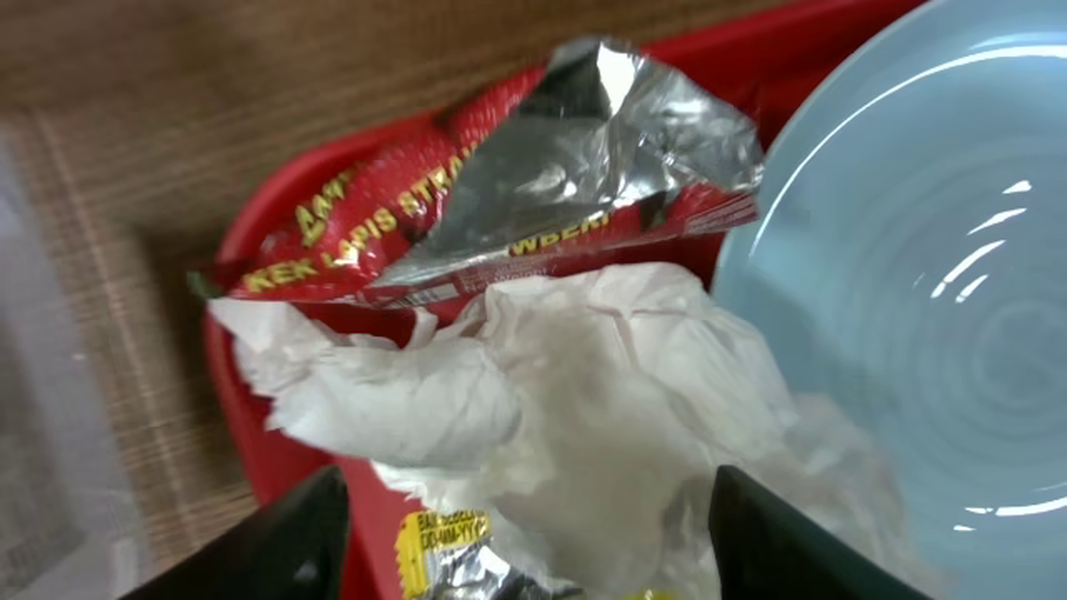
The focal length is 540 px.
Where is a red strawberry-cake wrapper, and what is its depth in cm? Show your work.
Location: (594, 160)
Endpoints: (258, 251), (736, 109)
Size in pixels = sqrt((736 - 258)**2 + (251 - 109)**2) = 499 px
Physical size ~ 8.6 cm
Distance = focal length * physical size / size in pixels = 540 * 8.6 / 499 = 9.3 cm
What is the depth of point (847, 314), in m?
0.141
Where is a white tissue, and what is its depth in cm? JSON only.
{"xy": [561, 417], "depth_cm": 10.0}
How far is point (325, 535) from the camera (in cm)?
8.5
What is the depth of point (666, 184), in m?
0.088
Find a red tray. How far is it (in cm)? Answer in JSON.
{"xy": [761, 59], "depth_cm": 13.1}
